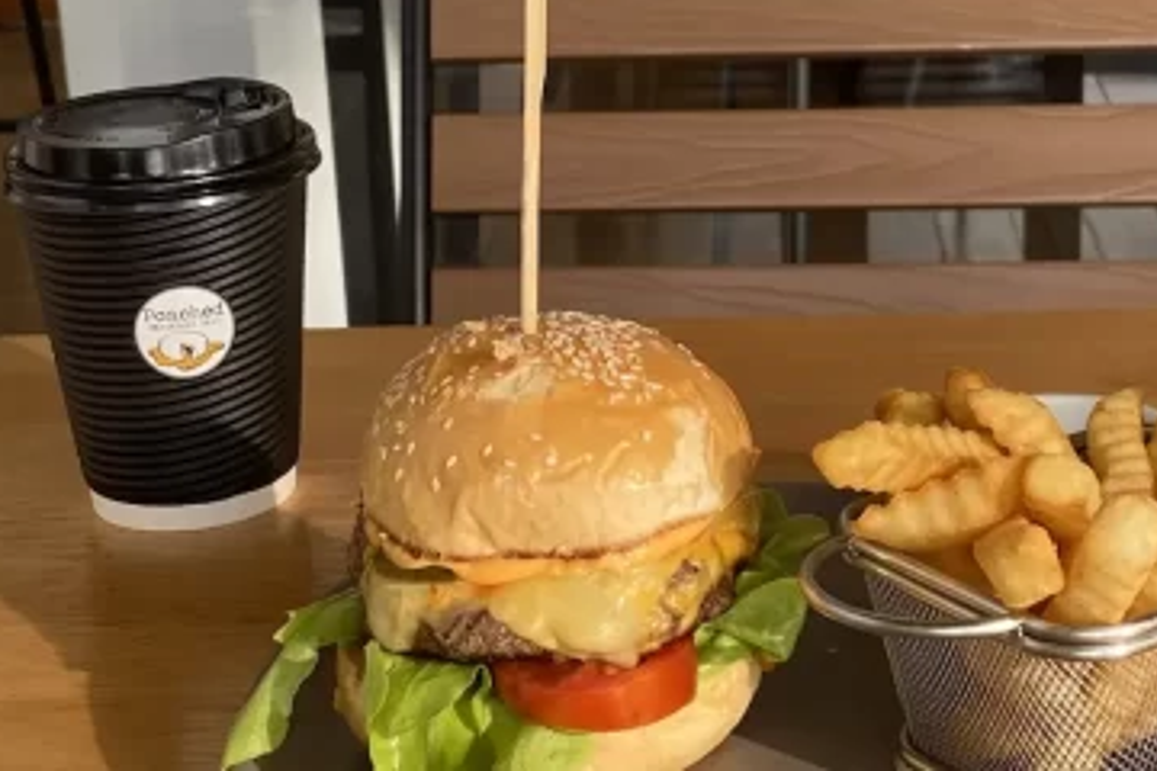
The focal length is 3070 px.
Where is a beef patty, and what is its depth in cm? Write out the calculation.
Position in the image: (515, 647)
Endpoints: (351, 576), (731, 605)
Apparent size = sqrt((731 - 351)^2 + (605 - 576)^2) = 381 px
Actual size: about 9.9 cm
Depth = focal length * actual size / apparent size = 3070 * 9.9 / 381 = 79.8 cm
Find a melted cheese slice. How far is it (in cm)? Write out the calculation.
Position in the image: (570, 595)
Endpoints: (367, 618), (753, 550)
Apparent size = sqrt((753 - 367)^2 + (618 - 550)^2) = 392 px
Actual size: about 10.2 cm
Depth = focal length * actual size / apparent size = 3070 * 10.2 / 392 = 79.9 cm
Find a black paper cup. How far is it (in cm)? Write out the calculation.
Position in the image: (171, 293)
Endpoints: (155, 91), (194, 528)
Apparent size = sqrt((194 - 155)^2 + (528 - 91)^2) = 439 px
Actual size: about 13.2 cm
Depth = focal length * actual size / apparent size = 3070 * 13.2 / 439 = 92.3 cm
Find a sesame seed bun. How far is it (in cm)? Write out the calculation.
Position in the image: (547, 448)
Endpoints: (364, 473), (747, 422)
Apparent size = sqrt((747 - 364)^2 + (473 - 422)^2) = 386 px
Actual size: about 10.2 cm
Depth = focal length * actual size / apparent size = 3070 * 10.2 / 386 = 81.1 cm
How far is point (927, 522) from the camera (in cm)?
76.7
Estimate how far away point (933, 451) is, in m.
0.78
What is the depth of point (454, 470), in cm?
80.8
